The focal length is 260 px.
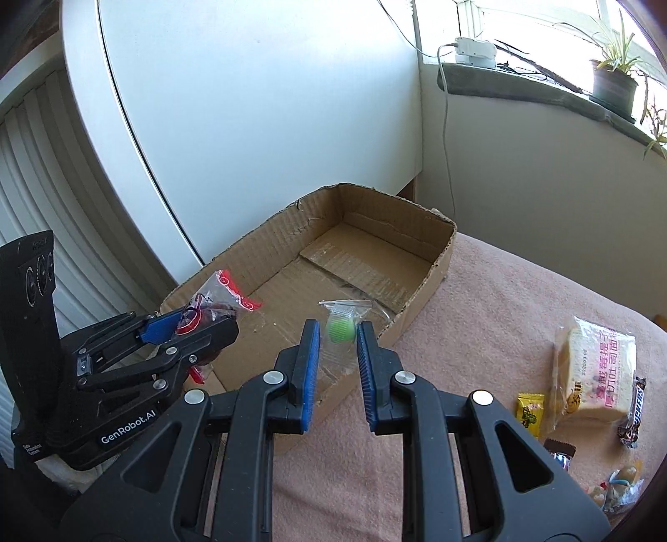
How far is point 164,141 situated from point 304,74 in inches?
8.11

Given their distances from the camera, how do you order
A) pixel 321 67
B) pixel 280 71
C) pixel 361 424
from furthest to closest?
pixel 321 67
pixel 280 71
pixel 361 424

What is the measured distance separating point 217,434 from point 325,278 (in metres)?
0.222

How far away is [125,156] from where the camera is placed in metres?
0.160

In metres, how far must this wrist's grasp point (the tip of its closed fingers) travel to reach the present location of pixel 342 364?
0.087

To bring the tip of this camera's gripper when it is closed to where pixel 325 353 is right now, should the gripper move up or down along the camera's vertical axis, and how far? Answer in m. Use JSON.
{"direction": "down", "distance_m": 0.041}

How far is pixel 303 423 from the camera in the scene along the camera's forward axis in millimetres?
62

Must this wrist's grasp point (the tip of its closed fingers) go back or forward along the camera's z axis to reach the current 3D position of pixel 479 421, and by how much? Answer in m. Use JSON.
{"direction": "back", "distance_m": 0.077}

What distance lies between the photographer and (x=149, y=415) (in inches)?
3.00

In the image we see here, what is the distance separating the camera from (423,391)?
0.067 metres

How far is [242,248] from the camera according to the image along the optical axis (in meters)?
0.257

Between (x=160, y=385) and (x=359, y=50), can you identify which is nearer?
(x=160, y=385)

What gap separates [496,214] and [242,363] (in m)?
0.665

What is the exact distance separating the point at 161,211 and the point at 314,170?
232mm

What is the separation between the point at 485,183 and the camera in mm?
551

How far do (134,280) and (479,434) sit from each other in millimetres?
449

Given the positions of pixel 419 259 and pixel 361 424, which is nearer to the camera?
pixel 361 424

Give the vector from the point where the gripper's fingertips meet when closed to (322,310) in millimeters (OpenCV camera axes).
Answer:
(-13, 10, 119)

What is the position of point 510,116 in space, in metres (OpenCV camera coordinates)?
(0.396, -0.331, 0.406)

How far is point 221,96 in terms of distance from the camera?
0.214 meters

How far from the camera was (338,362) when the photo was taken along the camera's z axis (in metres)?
0.203

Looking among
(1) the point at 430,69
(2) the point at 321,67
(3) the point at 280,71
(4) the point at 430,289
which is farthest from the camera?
(1) the point at 430,69

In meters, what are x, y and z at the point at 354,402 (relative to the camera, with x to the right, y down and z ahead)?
(0.016, 0.111, 0.184)

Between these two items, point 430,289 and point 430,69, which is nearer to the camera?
point 430,289

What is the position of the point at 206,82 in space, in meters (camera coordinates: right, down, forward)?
(-0.133, -0.187, 0.193)

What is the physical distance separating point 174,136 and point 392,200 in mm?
239

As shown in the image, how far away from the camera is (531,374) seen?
0.530ft
